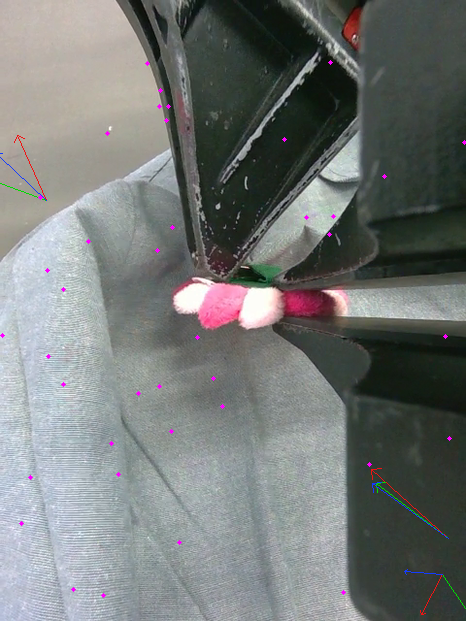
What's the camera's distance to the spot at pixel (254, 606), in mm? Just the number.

119

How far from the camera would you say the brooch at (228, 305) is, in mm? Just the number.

126

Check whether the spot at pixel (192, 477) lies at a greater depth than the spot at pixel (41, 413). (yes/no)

Yes.

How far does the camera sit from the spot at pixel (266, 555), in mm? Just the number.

126

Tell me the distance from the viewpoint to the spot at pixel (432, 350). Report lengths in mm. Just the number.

62

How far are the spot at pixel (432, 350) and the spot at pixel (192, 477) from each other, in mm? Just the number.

106

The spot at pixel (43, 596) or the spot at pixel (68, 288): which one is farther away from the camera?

spot at pixel (68, 288)

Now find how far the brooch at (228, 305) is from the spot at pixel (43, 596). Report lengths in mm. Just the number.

92

